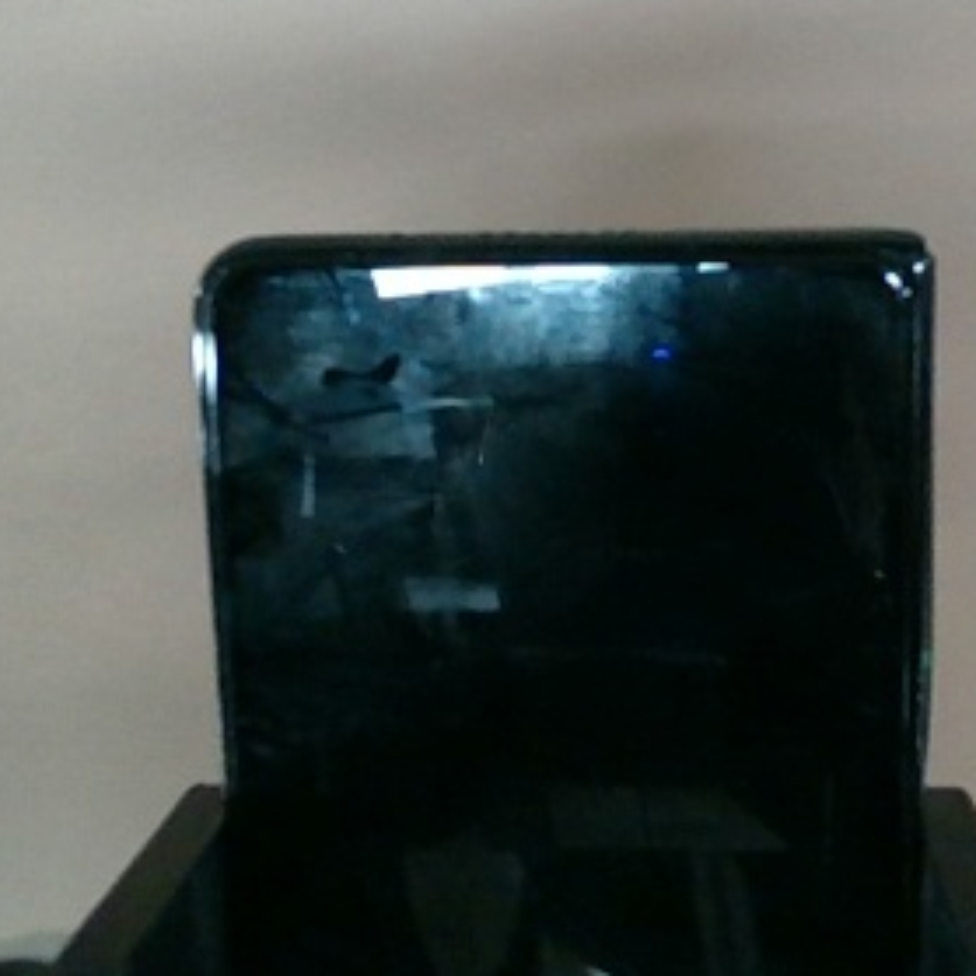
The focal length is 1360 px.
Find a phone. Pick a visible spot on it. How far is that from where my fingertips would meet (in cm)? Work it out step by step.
Where the fingertips would meet: pixel (576, 839), depth ≈ 16.4 cm
Phone: pixel (568, 505), depth ≈ 12.7 cm
Ahead = object depth - fingertip depth = 12.7 - 16.4 = -3.7 cm
Right of the fingertips ≈ 0.2 cm
Down from the fingertips ≈ -4.6 cm
Distance = sqrt(ahead^2 + right^2 + down^2) = sqrt((-3.7)^2 + 0.2^2 + (-4.6)^2) = 5.9 cm
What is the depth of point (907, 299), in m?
0.124
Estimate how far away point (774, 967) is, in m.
0.130
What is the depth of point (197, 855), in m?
0.138
